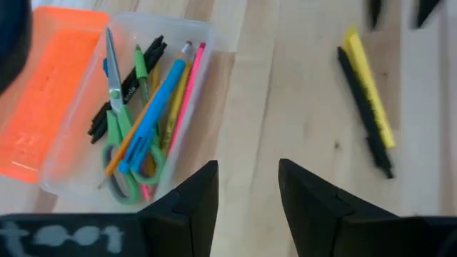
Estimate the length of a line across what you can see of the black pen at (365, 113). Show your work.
True size: about 14.0 cm
Opposite edges: (343, 49), (388, 178)
Size in the image = sqrt((388 - 343)^2 + (178 - 49)^2) = 137 px
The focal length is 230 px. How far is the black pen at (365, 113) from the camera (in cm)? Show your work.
Depth = focal length * true size / size in the image = 230 * 14.0 / 137 = 23.5 cm
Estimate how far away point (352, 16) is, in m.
0.27
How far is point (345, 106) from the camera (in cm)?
23.8
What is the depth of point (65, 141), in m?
0.25
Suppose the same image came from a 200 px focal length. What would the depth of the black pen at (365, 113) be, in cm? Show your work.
Depth = focal length * true size / size in the image = 200 * 14.0 / 137 = 20.4 cm
